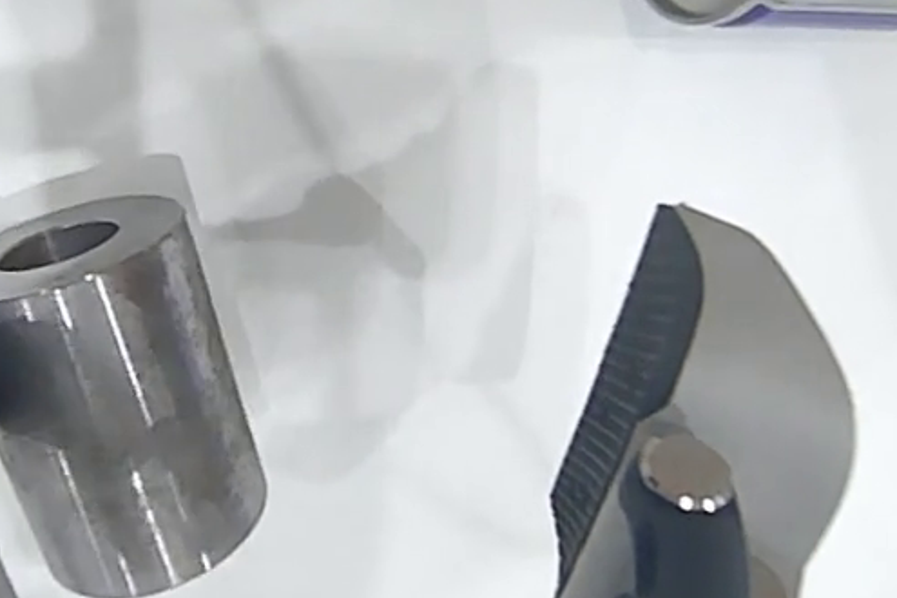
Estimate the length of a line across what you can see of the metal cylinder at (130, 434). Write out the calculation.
Physical size ~ 5.8 cm
Endpoints: (45, 215), (187, 578)
Apparent size = sqrt((187 - 45)**2 + (578 - 215)**2) = 390 px
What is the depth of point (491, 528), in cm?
19.1
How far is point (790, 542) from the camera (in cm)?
8.0
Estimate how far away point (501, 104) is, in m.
0.160
